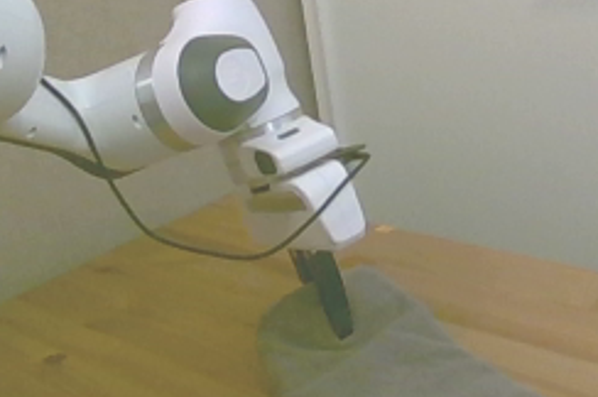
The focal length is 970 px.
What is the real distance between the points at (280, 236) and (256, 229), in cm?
5.6
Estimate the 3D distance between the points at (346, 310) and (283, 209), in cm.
11.8
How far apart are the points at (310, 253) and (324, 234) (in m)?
0.071
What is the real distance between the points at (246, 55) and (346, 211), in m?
0.162
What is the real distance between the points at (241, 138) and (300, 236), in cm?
10.6
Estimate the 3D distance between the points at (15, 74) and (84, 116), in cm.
20.5
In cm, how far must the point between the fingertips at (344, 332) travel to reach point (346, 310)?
2.5
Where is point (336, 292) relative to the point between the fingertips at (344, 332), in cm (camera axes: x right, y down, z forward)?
-0.7, -4.1, -1.5
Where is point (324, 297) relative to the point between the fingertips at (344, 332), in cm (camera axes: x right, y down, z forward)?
-1.8, -3.7, -1.9
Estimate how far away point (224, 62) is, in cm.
80.6
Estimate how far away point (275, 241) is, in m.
0.948
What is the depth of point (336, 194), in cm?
84.1
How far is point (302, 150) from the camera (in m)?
0.842
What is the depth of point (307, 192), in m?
0.832
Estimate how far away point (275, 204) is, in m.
0.920
